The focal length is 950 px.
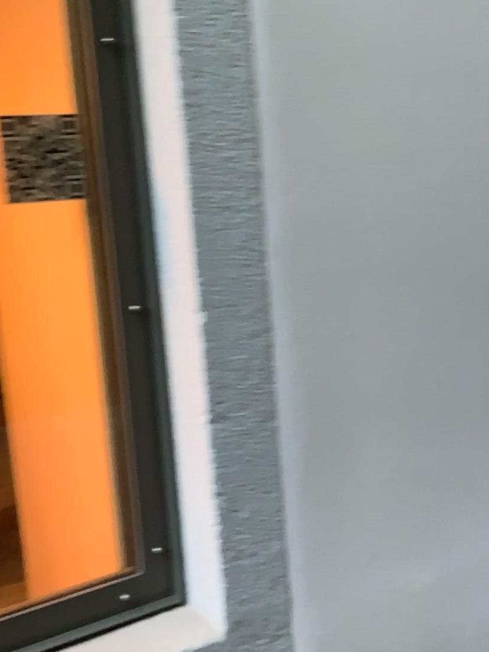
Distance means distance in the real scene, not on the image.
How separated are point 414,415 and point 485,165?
1.82 ft

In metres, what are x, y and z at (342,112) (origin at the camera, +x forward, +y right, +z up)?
(1.80, 0.19, 0.40)

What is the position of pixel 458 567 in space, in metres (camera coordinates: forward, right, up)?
(2.08, 0.47, -0.53)

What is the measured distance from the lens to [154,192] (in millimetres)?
1702

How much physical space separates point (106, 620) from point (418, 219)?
0.99m

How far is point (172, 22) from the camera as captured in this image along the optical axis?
1617 mm

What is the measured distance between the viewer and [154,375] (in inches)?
70.9

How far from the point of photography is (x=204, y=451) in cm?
175

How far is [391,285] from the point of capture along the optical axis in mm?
1900

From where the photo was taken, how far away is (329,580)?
6.23 ft

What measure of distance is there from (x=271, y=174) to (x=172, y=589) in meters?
0.82

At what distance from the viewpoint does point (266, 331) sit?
1753 millimetres

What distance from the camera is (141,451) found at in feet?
6.06

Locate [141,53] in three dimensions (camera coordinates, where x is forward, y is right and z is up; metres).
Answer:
(1.66, -0.18, 0.47)

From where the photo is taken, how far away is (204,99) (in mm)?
1662
